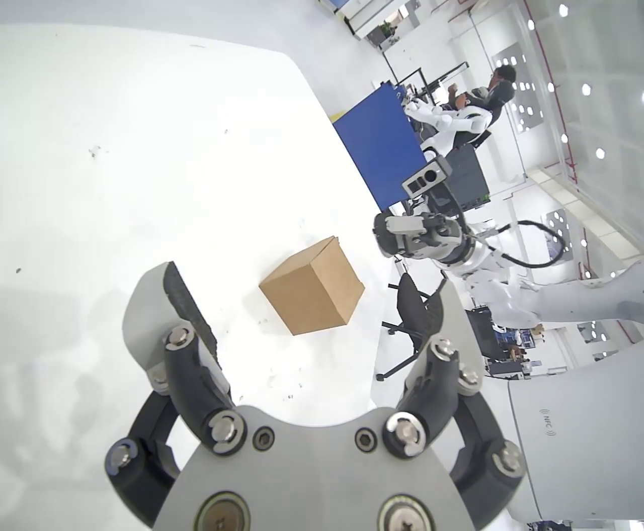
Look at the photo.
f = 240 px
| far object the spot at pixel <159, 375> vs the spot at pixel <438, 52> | spot at pixel <438, 52> |
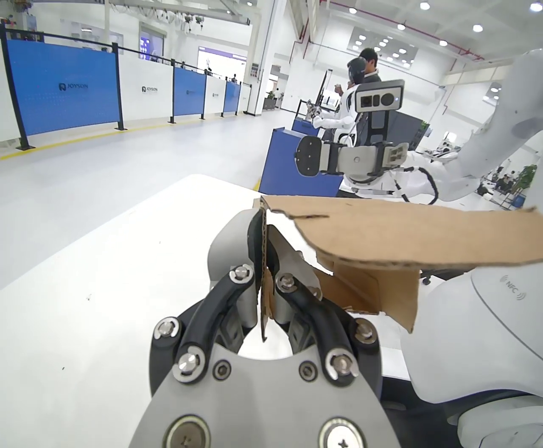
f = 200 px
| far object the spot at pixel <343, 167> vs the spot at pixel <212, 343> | spot at pixel <343, 167> |
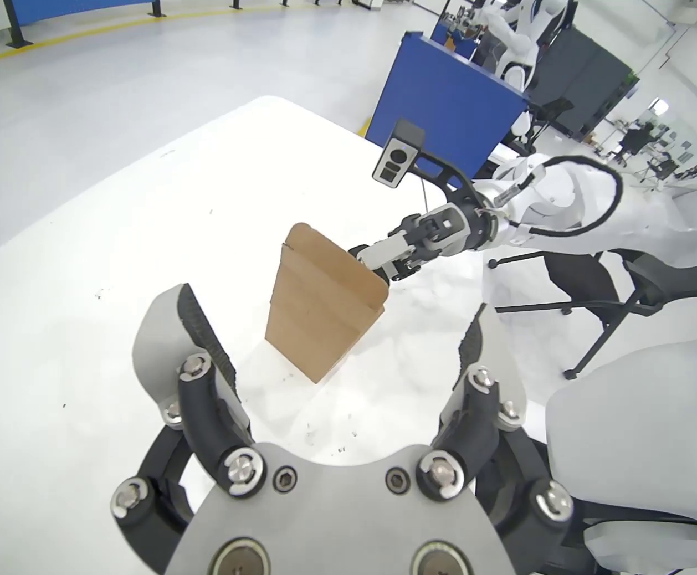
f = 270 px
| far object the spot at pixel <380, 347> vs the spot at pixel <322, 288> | spot at pixel <380, 347> |
